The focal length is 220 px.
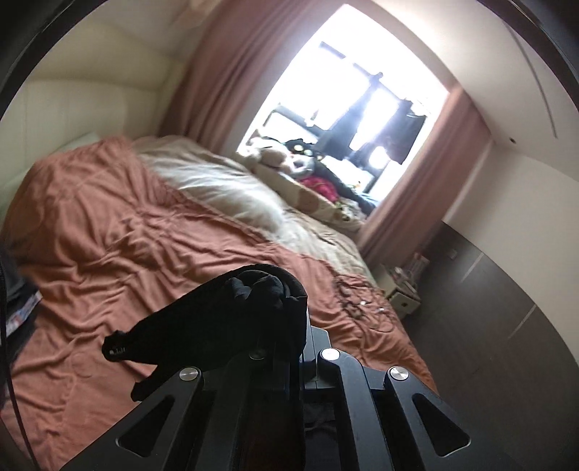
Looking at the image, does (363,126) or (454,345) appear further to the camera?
(363,126)

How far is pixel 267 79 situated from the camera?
3.775 feet

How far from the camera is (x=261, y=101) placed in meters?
1.256

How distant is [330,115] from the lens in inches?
72.14

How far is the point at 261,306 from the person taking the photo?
10.3 centimetres

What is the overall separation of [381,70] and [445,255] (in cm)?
183.1

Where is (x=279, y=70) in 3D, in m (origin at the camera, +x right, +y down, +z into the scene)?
(-0.072, -1.186, 1.128)

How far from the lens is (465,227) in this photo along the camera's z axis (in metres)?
1.527

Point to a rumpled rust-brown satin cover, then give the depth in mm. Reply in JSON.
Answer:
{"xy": [127, 236], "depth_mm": 503}

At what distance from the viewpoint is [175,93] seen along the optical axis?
106.0 centimetres

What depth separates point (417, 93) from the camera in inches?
59.85

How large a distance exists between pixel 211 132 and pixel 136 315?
4.198 ft

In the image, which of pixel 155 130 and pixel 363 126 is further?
pixel 363 126

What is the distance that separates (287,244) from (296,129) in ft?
4.934

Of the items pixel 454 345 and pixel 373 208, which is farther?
pixel 373 208

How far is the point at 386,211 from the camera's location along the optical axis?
5.283ft

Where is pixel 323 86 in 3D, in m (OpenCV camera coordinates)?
(0.312, -1.530, 1.662)

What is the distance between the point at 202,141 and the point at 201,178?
1.742 ft
